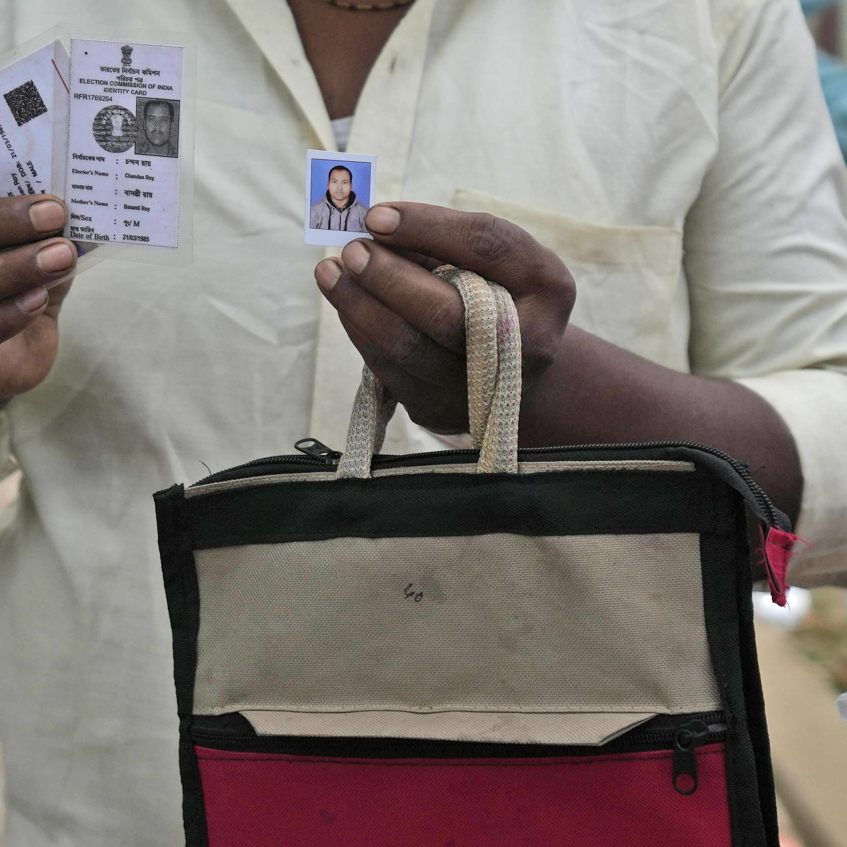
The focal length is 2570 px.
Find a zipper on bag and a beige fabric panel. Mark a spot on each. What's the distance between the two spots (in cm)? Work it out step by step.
Zipper on bag: pixel (482, 749), depth ~ 95.8 cm
Beige fabric panel: pixel (455, 626), depth ~ 95.9 cm
Difference across the image ~ 4.7 cm
Depth difference = 95.9 - 95.8 = 0.1 cm
Straight-line distance = sqrt(difference across the image**2 + depth difference**2) = sqrt(4.7**2 + 0.1**2) = 4.7 cm
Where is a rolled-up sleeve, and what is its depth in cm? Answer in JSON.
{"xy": [797, 290], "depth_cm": 113.9}
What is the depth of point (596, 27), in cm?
115.4
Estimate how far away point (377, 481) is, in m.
0.96
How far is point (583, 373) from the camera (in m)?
1.03
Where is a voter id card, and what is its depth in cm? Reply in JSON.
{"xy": [132, 146], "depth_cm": 104.1}
